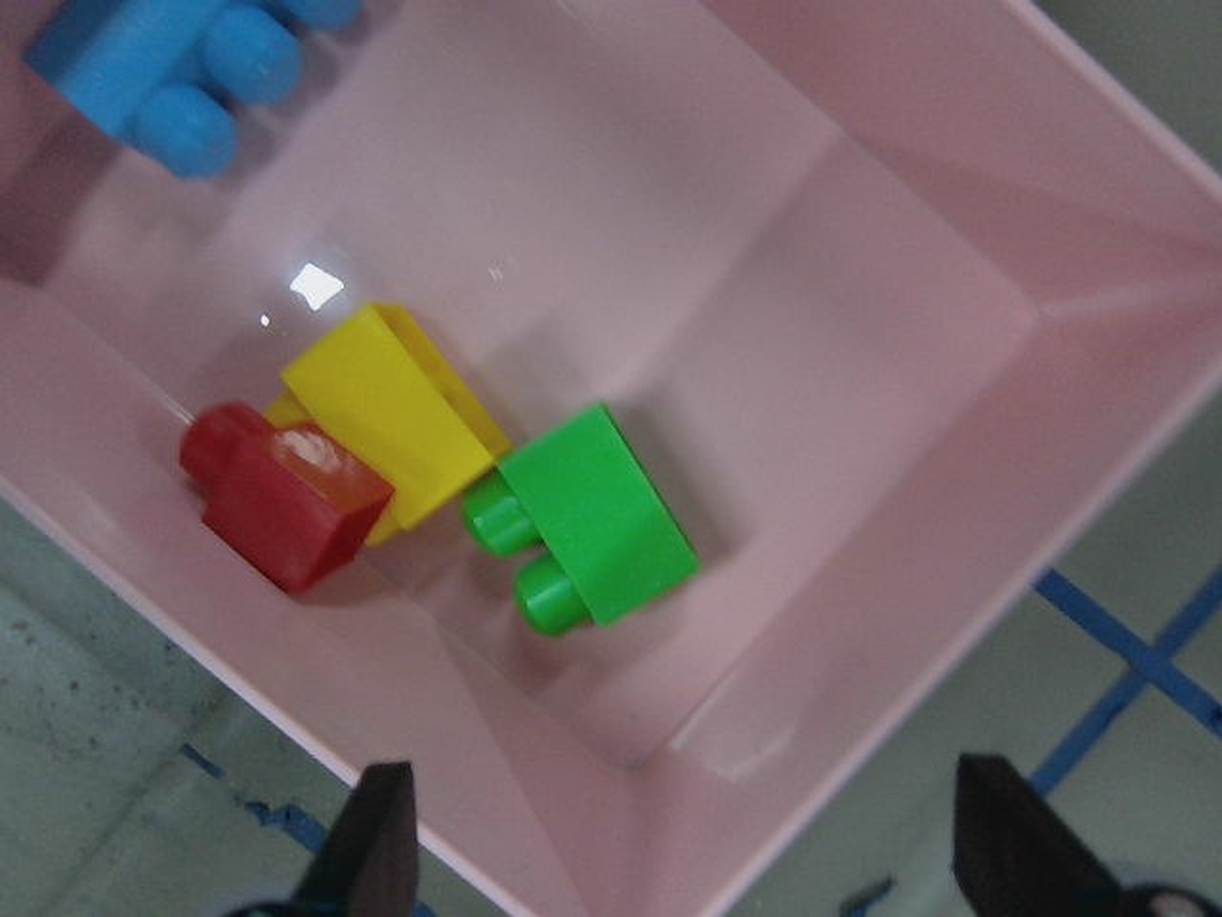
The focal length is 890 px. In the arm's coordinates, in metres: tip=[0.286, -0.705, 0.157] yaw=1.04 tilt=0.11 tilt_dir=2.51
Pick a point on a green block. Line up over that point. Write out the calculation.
Green block: pixel (575, 495)
Where the gripper would land: (646, 618)
Error right in the image ≈ -0.022 m
Error up in the image ≈ 0.046 m
Image right, in the arm's axes = (cos(yaw), sin(yaw)) = (cos(1.04), sin(1.04)) = (0.506, 0.862)
Image up, in the arm's axes = (-sin(yaw), cos(yaw)) = (-0.862, 0.506)
Move = error right * image right + error up * image up = -0.022 * (0.506, 0.862) + 0.046 * (-0.862, 0.506) = (-0.051, 0.004) m
Target = tip + move = (0.286, -0.705) + (-0.051, 0.004) = (0.235, -0.701) m
Distance to move = sqrt((-0.051)^2 + 0.004^2) = 0.051 m
Lined up before moving (within 0.02 m)? 0.051 >= 0.02, so no
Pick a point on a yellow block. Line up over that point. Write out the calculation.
Yellow block: pixel (375, 383)
Where the gripper would land: (646, 618)
Error right in the image ≈ -0.084 m
Error up in the image ≈ 0.083 m
Image right, in the arm's axes = (cos(yaw), sin(yaw)) = (cos(1.04), sin(1.04)) = (0.506, 0.862)
Image up, in the arm's axes = (-sin(yaw), cos(yaw)) = (-0.862, 0.506)
Move = error right * image right + error up * image up = -0.084 * (0.506, 0.862) + 0.083 * (-0.862, 0.506) = (-0.114, -0.030) m
Target = tip + move = (0.286, -0.705) + (-0.114, -0.030) = (0.172, -0.735) m
Distance to move = sqrt((-0.114)^2 + (-0.030)^2) = 0.118 m
Lined up before moving (within 0.02 m)? 0.118 >= 0.02, so no
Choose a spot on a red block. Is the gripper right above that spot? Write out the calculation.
Red block: pixel (294, 501)
Where the gripper would land: (646, 618)
Error right in the image ≈ -0.102 m
Error up in the image ≈ 0.048 m
Image right, in the arm's axes = (cos(yaw), sin(yaw)) = (cos(1.04), sin(1.04)) = (0.506, 0.862)
Image up, in the arm's axes = (-sin(yaw), cos(yaw)) = (-0.862, 0.506)
Move = error right * image right + error up * image up = -0.102 * (0.506, 0.862) + 0.048 * (-0.862, 0.506) = (-0.093, -0.064) m
Target = tip + move = (0.286, -0.705) + (-0.093, -0.064) = (0.193, -0.769) m
Distance to move = sqrt((-0.093)^2 + (-0.064)^2) = 0.113 m
Lined up (within 0.02 m)? 0.113 >= 0.02, so no
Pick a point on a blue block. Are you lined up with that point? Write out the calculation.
Blue block: pixel (149, 67)
Where the gripper would land: (646, 618)
Error right in the image ≈ -0.151 m
Error up in the image ≈ 0.183 m
Image right, in the arm's axes = (cos(yaw), sin(yaw)) = (cos(1.04), sin(1.04)) = (0.506, 0.862)
Image up, in the arm's axes = (-sin(yaw), cos(yaw)) = (-0.862, 0.506)
Move = error right * image right + error up * image up = -0.151 * (0.506, 0.862) + 0.183 * (-0.862, 0.506) = (-0.234, -0.038) m
Target = tip + move = (0.286, -0.705) + (-0.234, -0.038) = (0.052, -0.743) m
Distance to move = sqrt((-0.234)^2 + (-0.038)^2) = 0.237 m
Lined up (within 0.02 m)? 0.237 >= 0.02, so no
